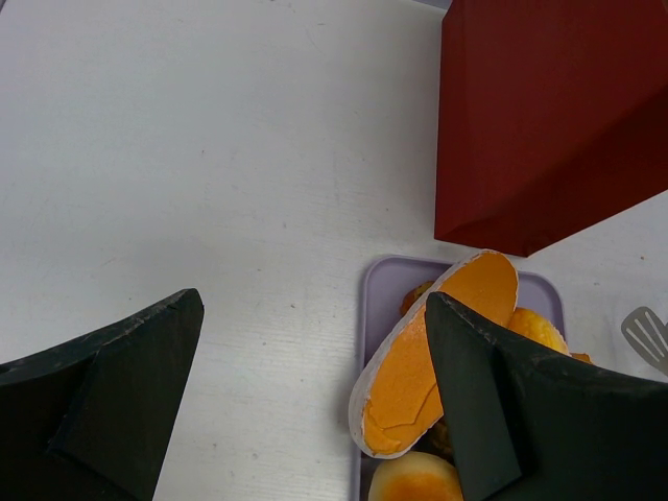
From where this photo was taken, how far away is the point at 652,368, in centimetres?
45.0
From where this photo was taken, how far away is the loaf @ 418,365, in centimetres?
32.7
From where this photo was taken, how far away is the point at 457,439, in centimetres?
11.3
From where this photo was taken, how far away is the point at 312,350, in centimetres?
37.7
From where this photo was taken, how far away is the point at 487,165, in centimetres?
36.0
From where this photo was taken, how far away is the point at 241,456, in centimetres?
33.9
